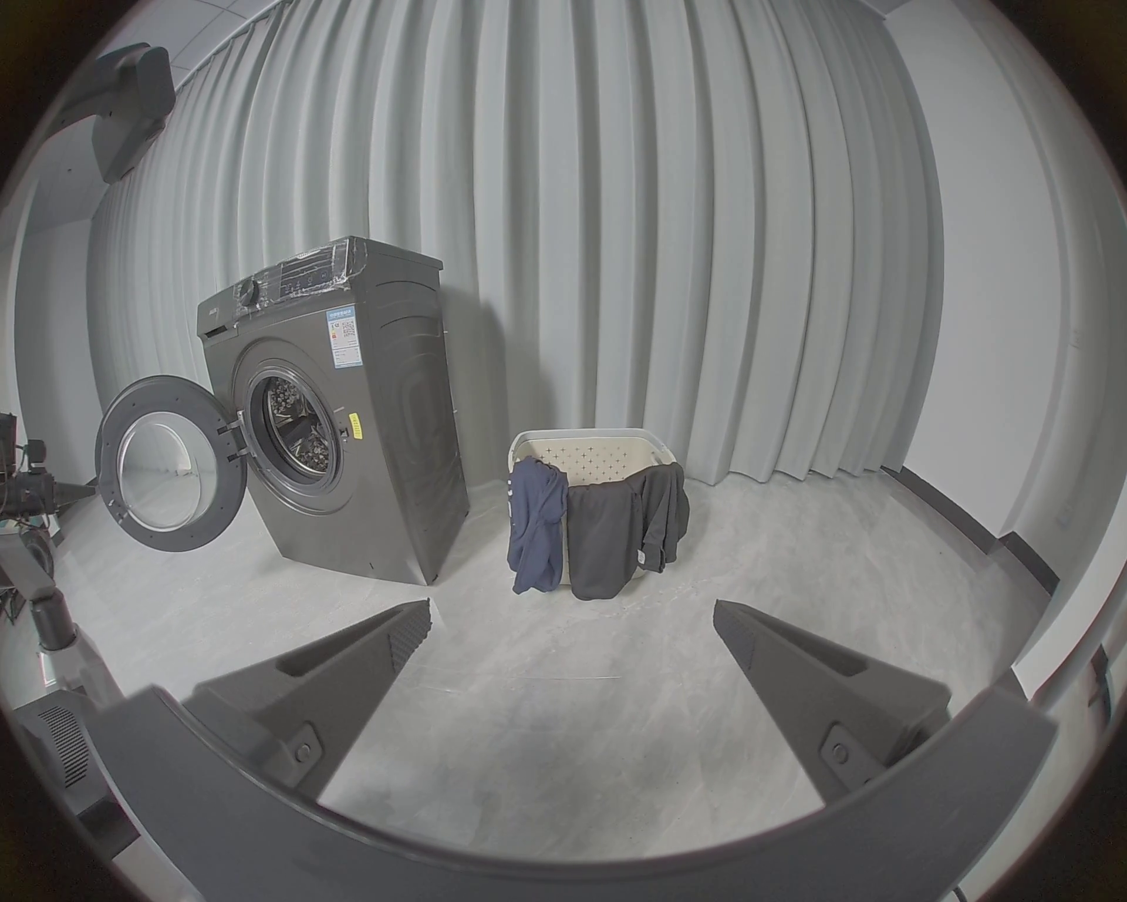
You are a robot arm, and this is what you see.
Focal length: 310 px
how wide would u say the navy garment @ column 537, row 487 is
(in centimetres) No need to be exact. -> 10cm.
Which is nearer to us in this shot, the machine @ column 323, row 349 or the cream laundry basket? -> The machine.
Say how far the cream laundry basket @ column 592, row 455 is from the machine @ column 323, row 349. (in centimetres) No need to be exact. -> 72cm.
